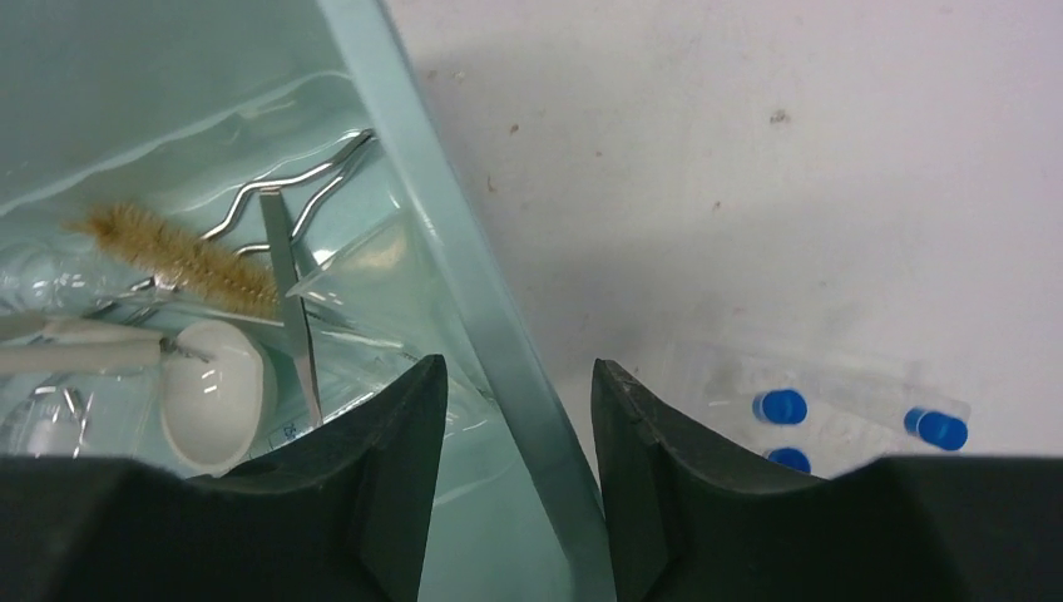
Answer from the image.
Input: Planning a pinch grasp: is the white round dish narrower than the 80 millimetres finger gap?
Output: yes
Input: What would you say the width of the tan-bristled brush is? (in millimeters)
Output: roughly 25 millimetres
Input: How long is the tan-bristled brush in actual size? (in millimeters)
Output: roughly 94 millimetres
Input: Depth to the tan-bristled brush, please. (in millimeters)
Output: roughly 253 millimetres
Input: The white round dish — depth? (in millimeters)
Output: roughly 260 millimetres
